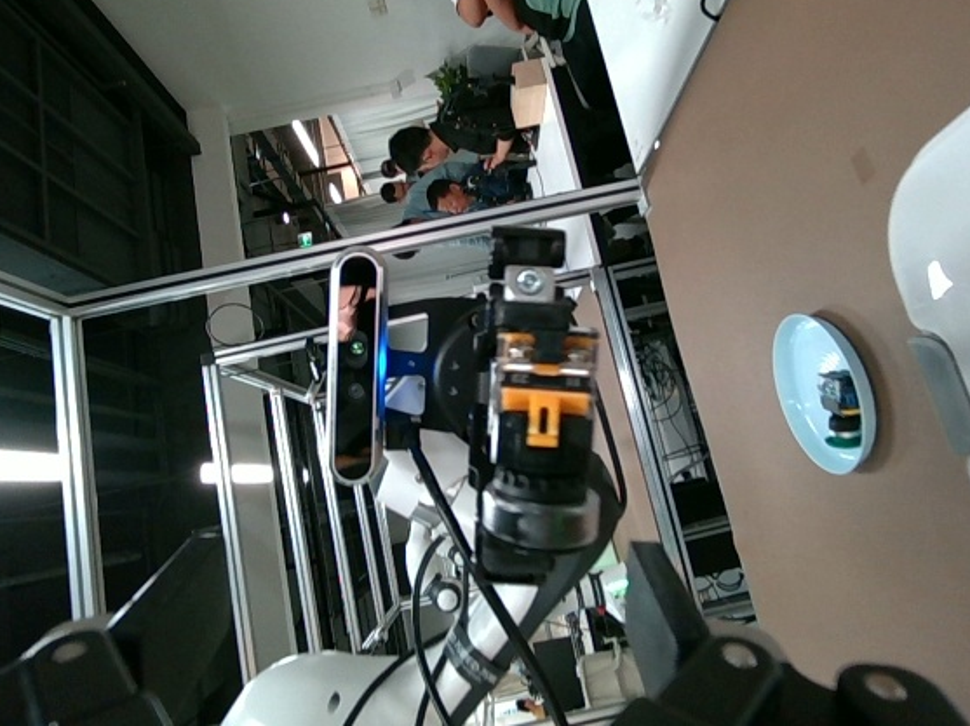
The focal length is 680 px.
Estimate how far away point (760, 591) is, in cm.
115.3
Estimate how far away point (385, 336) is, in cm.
37.3
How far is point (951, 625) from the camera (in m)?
0.644
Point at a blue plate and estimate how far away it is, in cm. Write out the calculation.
Pixel: (808, 350)
Opposite edges: (796, 315), (852, 470)
Apparent span = √((852 − 796)² + (470 − 315)²) = 165 px
Real span ≈ 18.5 cm
Depth = focal length × real span / apparent span = 680 × 18.5 / 165 = 76.2 cm
